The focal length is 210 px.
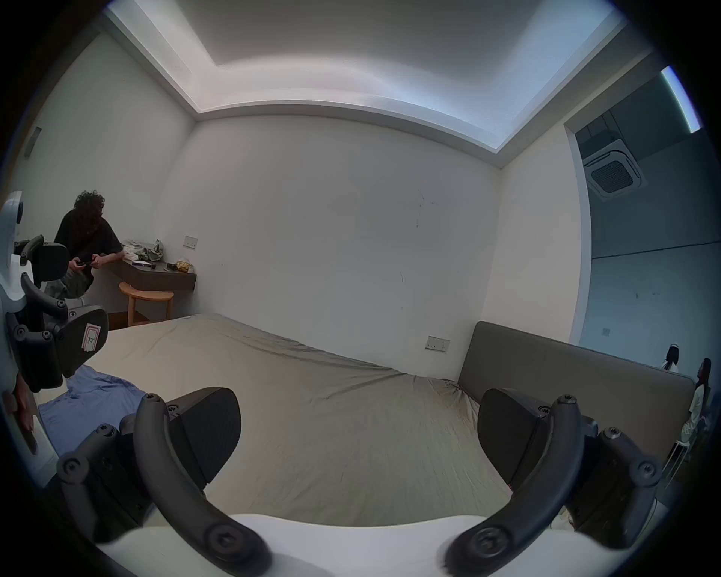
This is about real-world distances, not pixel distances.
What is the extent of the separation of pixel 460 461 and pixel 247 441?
720 millimetres

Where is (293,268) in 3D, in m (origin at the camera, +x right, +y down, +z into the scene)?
(-0.481, -0.146, 1.463)

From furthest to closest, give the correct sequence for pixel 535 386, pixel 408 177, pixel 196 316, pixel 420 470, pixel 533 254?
1. pixel 408 177
2. pixel 196 316
3. pixel 533 254
4. pixel 535 386
5. pixel 420 470

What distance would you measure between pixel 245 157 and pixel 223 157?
0.264 meters

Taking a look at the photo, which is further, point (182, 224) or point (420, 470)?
point (182, 224)

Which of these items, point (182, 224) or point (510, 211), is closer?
point (510, 211)

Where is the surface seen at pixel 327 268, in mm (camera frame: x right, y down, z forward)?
(-230, -143, 1463)

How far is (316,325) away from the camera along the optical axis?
1463 millimetres

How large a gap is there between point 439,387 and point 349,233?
1.233 metres

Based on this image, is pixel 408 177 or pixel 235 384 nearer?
pixel 235 384

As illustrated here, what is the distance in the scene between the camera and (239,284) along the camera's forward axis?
146.5 cm

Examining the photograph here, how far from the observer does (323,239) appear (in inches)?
57.57

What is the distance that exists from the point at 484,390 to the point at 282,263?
159.1 cm

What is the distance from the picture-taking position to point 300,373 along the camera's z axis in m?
1.018

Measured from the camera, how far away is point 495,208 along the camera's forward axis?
4.781 feet

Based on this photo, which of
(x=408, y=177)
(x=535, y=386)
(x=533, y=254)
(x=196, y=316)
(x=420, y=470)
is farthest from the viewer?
(x=408, y=177)

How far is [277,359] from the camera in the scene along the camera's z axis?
3.576 ft

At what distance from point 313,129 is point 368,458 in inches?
84.61

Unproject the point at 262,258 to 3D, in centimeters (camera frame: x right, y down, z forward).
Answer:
(-72.6, -22.7, 146.3)

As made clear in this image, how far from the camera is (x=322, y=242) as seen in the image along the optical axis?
1.462 meters

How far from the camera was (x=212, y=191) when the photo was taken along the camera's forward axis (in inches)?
57.57

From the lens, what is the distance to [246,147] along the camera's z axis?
1.460 meters

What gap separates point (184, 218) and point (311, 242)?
132.1 centimetres
